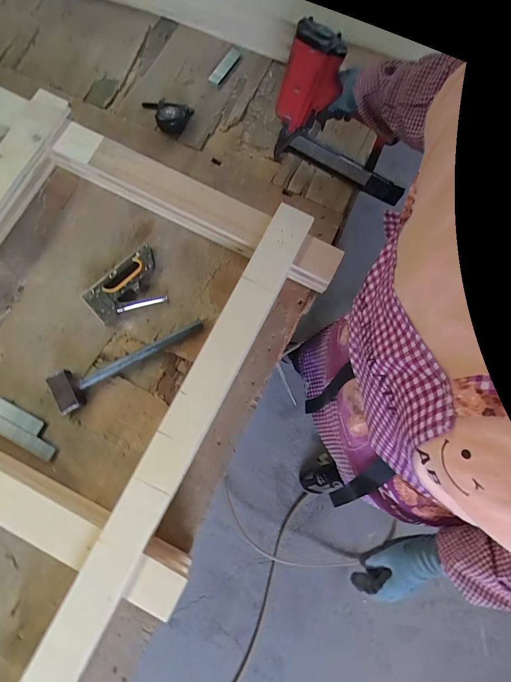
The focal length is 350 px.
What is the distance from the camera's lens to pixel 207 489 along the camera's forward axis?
673 millimetres

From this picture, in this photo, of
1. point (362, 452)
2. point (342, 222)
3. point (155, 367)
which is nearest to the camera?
point (362, 452)

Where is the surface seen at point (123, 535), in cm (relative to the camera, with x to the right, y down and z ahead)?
(-21.3, 31.3, 56.1)

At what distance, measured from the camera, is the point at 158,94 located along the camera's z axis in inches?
39.16

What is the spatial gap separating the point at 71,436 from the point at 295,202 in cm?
67.9

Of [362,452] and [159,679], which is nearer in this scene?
[362,452]

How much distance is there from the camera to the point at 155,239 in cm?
77.5

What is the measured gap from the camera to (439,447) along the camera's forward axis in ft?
0.815

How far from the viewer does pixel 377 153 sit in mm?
751

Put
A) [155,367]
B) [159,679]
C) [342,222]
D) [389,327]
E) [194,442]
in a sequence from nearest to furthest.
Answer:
1. [389,327]
2. [194,442]
3. [155,367]
4. [342,222]
5. [159,679]

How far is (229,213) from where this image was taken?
0.700 metres

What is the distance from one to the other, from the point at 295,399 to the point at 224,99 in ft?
3.237

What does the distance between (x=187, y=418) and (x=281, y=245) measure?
36.7 cm

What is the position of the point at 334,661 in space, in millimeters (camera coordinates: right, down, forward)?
(263, 1061, 1154)

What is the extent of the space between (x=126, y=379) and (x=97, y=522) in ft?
0.843

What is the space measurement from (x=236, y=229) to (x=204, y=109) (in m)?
0.400

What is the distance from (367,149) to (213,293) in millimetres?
504

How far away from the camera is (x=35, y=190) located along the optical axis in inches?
29.11

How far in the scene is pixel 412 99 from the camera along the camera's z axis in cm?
46.9

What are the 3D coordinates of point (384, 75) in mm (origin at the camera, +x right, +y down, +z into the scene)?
(197, -405, 532)

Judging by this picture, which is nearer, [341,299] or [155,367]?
[155,367]

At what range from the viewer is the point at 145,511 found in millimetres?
573

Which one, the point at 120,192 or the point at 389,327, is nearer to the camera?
the point at 389,327
